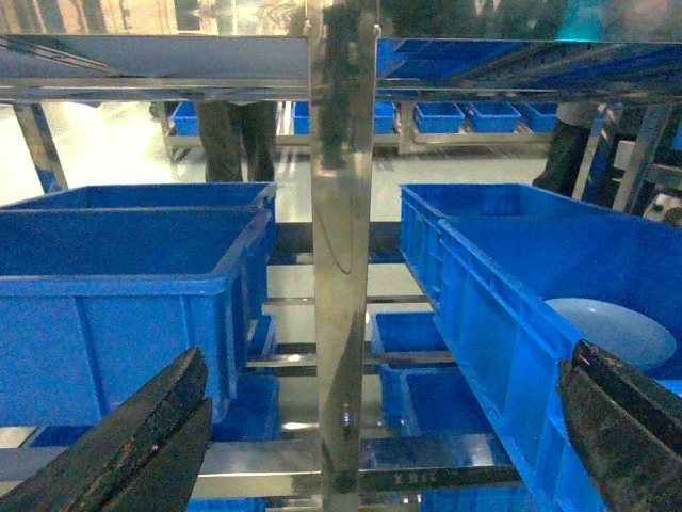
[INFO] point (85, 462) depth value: 2.7 in
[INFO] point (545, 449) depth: 14.0 in
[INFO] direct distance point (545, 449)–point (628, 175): 36.8 in
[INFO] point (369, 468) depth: 17.2 in
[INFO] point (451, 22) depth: 9.2 in
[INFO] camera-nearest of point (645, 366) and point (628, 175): point (645, 366)
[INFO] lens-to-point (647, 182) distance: 40.8 in
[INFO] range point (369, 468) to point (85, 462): 16.2 in
